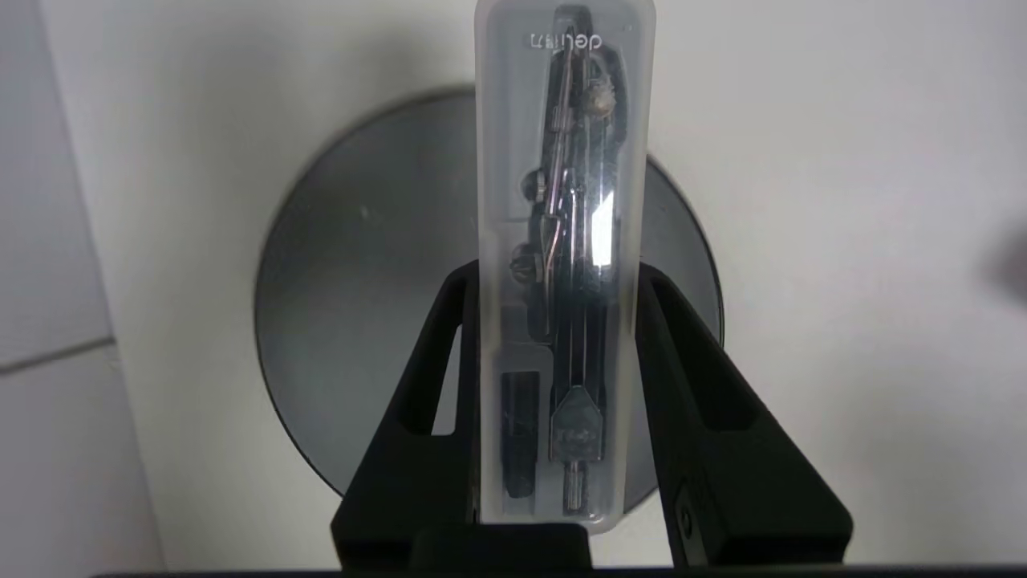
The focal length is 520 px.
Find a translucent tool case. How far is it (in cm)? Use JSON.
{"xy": [562, 50], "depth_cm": 10.8}
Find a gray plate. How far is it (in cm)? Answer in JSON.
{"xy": [372, 235], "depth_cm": 25.8}
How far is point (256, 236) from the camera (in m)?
0.279
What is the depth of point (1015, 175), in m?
0.227
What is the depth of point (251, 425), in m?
0.295
